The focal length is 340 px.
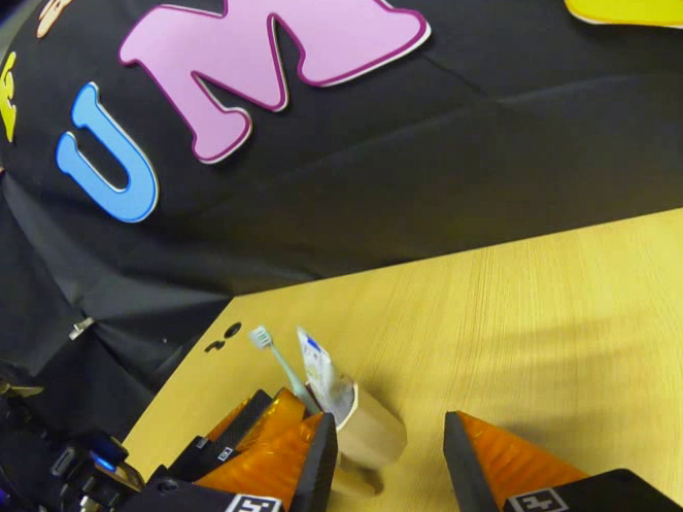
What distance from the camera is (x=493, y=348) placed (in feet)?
0.98

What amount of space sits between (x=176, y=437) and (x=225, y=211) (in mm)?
460

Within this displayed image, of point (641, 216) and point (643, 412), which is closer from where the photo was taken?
point (643, 412)

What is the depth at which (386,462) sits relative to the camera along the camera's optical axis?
0.795ft

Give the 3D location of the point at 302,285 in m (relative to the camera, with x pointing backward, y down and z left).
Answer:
(-0.685, 0.070, 0.082)

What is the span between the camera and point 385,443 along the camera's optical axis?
240mm

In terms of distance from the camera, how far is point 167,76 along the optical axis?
0.33 metres

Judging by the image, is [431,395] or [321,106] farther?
[321,106]

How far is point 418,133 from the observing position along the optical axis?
1.073 feet

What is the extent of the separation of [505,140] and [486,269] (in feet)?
0.64

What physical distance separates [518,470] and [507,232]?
15.21 inches

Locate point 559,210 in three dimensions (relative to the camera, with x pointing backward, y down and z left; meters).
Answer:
(-0.344, -0.067, -0.269)

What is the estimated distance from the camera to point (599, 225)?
33.7cm

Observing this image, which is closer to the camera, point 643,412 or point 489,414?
point 643,412

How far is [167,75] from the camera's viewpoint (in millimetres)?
333

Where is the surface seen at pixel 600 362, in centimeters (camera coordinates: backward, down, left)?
(-20.7, 10.3, -21.9)

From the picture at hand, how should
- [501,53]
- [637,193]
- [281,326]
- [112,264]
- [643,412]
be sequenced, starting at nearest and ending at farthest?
[643,412] < [501,53] < [637,193] < [281,326] < [112,264]

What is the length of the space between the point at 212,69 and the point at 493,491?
18.27 inches

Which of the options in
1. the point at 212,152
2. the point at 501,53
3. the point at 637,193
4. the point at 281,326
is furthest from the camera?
the point at 281,326

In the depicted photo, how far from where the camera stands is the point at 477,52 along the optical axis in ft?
0.78

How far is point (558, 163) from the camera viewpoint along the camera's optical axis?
296 mm

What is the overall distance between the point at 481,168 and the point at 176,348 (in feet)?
3.33

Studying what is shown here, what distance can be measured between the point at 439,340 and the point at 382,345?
7.8 centimetres
